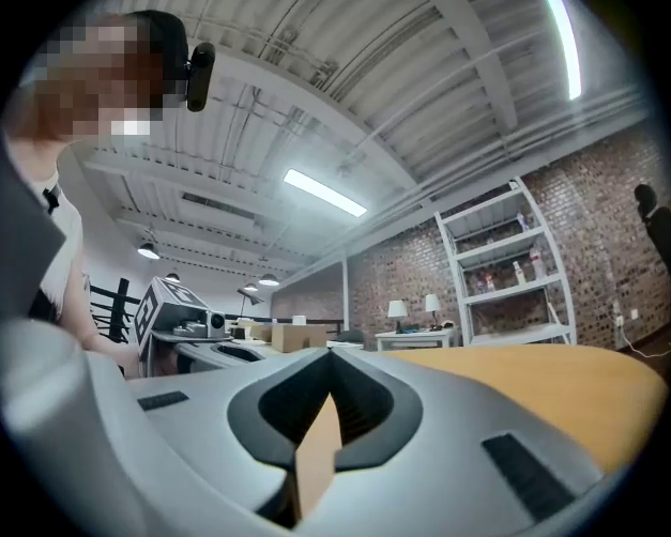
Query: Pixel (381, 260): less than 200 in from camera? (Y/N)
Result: Y.
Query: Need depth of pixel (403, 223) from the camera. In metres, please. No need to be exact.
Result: Pixel (403, 223) sits about 2.64 m away.
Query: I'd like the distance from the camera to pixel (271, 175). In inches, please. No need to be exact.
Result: 84 in, roughly.
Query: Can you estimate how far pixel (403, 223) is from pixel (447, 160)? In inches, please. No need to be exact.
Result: I get 48 in.
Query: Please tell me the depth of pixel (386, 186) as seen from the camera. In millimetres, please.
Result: The depth is 2412 mm.
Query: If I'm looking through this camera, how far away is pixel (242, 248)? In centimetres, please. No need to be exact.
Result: Depth: 381 cm.
